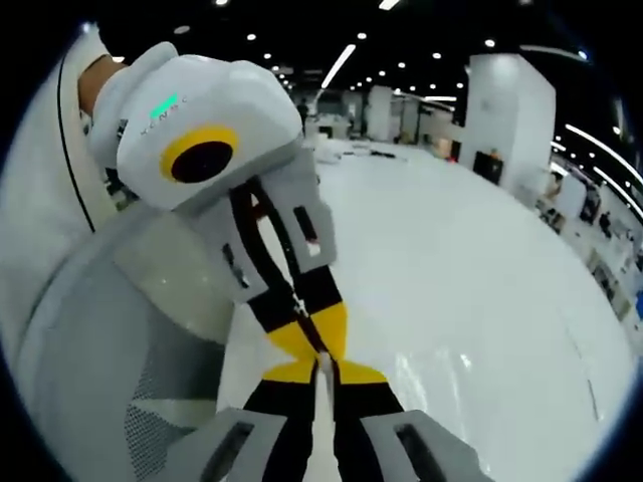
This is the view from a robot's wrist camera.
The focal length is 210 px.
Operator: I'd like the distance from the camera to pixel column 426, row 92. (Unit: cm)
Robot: Roughly 305 cm.
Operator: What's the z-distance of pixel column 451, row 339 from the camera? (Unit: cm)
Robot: Depth: 21 cm.
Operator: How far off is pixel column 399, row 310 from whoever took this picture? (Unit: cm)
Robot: Around 25 cm.
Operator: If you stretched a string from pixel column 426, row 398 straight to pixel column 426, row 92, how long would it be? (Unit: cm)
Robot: Best guess: 504 cm.
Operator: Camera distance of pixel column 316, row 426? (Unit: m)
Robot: Estimated at 0.14 m.
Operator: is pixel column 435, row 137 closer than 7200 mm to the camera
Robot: Yes
